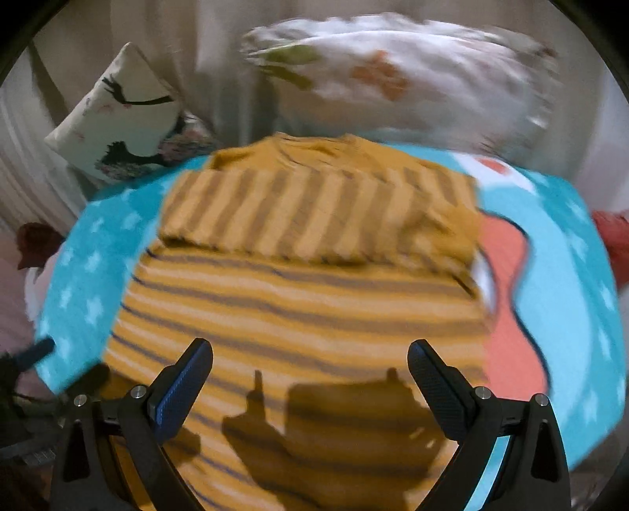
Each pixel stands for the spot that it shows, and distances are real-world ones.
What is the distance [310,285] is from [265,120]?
0.34 meters

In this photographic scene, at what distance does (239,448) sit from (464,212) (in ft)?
1.01

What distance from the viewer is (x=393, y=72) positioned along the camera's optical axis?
0.22 m

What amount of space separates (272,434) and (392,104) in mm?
410

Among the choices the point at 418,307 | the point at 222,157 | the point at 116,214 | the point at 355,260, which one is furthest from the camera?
the point at 116,214

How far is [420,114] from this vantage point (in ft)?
0.89

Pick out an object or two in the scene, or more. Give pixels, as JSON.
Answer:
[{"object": "red bag", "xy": [613, 236]}]

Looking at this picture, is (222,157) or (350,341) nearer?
(350,341)

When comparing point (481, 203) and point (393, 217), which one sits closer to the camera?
point (393, 217)

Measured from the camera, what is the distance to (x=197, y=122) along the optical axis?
0.36m

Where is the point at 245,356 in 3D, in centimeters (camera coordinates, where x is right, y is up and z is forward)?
(-5.7, -7.5, 19.7)

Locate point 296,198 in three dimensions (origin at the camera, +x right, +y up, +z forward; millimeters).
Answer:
(-16, 79, 259)

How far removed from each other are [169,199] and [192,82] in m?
0.24

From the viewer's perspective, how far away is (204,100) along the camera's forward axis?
0.33 metres

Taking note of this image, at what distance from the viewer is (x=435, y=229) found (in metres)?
0.20

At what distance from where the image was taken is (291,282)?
9.17 inches

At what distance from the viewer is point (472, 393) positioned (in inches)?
2.47

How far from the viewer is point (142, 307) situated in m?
0.24
